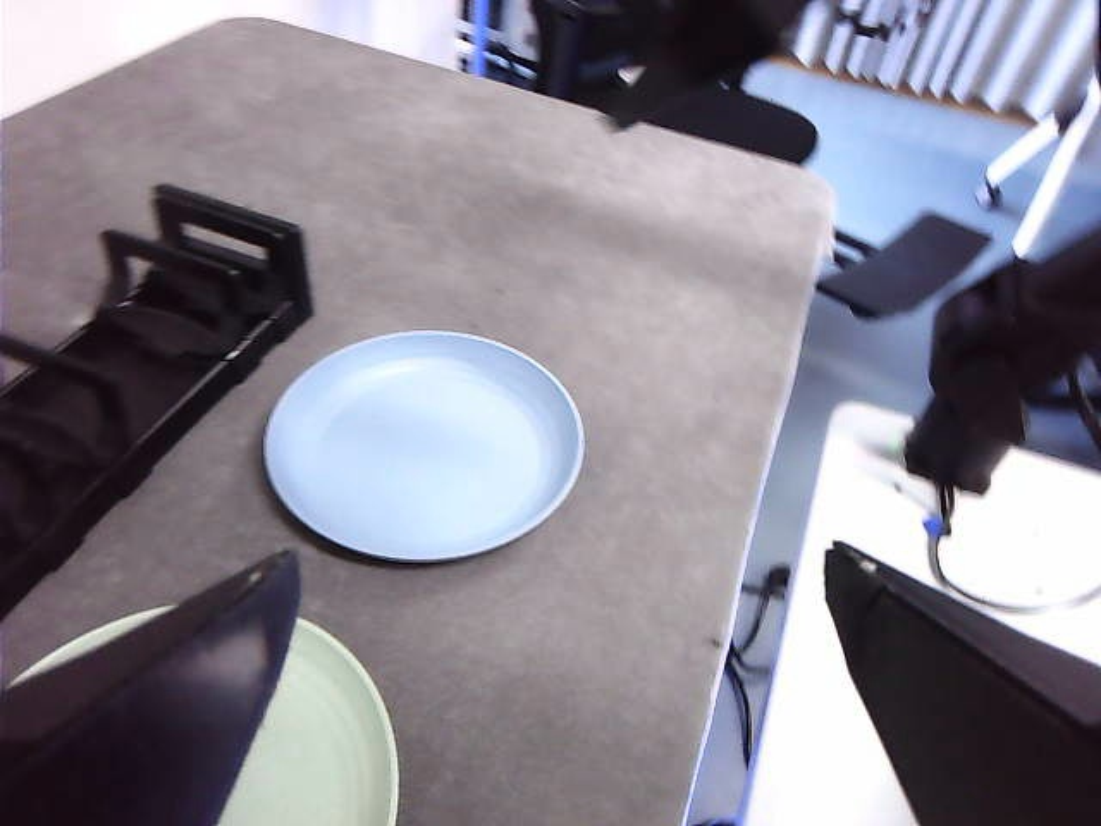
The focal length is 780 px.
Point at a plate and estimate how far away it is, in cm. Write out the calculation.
Position in the image: (425, 446)
Opposite edges: (265, 446), (582, 446)
Apparent size = 582 − 265 = 317 px
Physical size ≈ 20.1 cm
Depth = focal length × physical size ÷ apparent size = 780 × 20.1 ÷ 317 = 49.5 cm
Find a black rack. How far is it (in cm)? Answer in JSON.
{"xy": [100, 403], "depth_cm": 45.0}
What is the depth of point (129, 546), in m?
0.452
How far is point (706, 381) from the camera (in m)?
0.605
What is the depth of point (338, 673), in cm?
39.0
